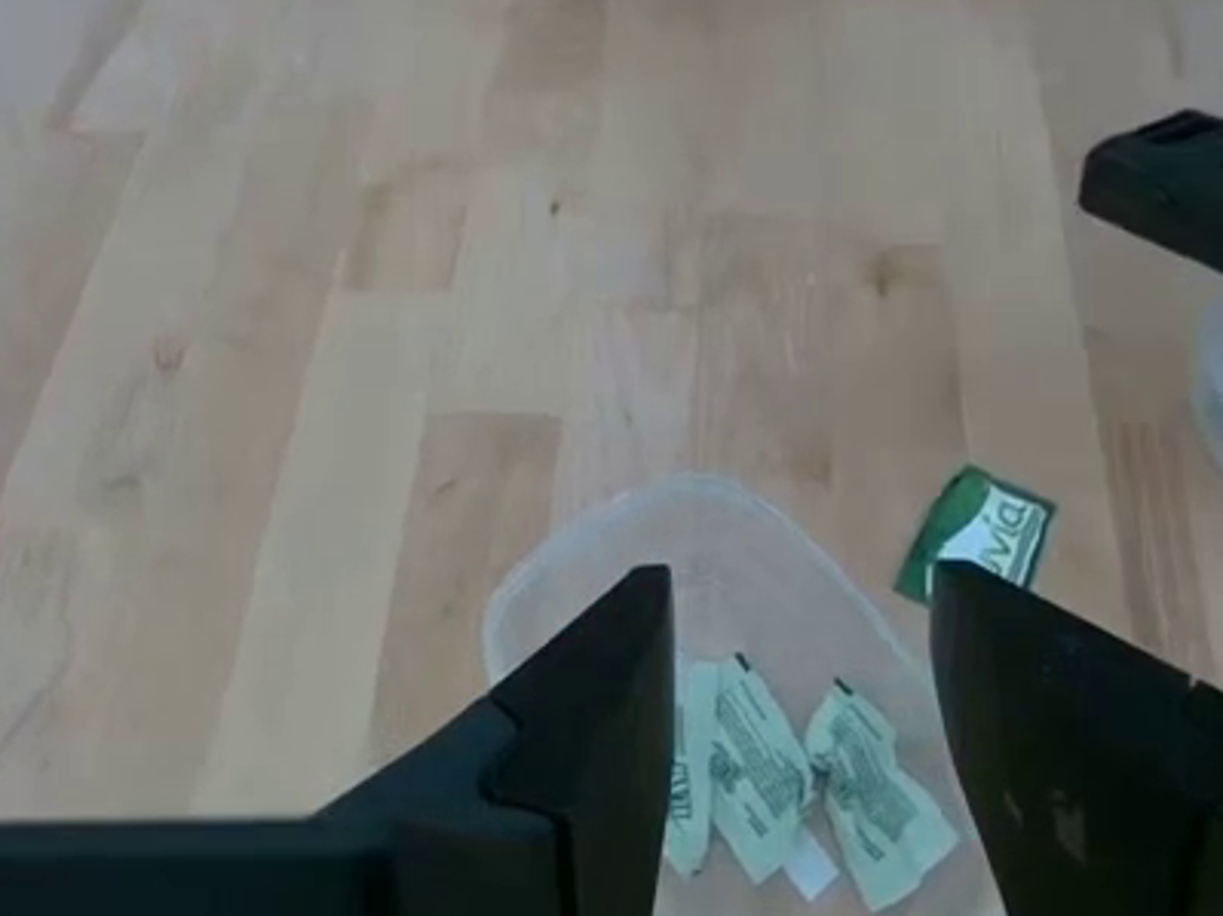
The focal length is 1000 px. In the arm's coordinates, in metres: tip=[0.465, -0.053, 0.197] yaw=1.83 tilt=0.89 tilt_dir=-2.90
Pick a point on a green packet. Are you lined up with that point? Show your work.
Green packet: pixel (985, 528)
Going straight down, the gripper lands at: (725, 846)
Error right in the image ≈ 0.085 m
Error up in the image ≈ 0.094 m
Image right, in the arm's axes = (cos(yaw), sin(yaw)) = (cos(1.83), sin(1.83)) = (-0.256, 0.967)
Image up, in the arm's axes = (-sin(yaw), cos(yaw)) = (-0.967, -0.256)
Move = error right * image right + error up * image up = 0.085 * (-0.256, 0.967) + 0.094 * (-0.967, -0.256) = (-0.113, 0.058) m
New position = tip + move = (0.465, -0.053) + (-0.113, 0.058) = (0.352, 0.005) m
Length of the move = sqrt((-0.113)^2 + 0.058^2) = 0.127 m
Lined up (within 0.02 m)? 0.127 >= 0.02, so no
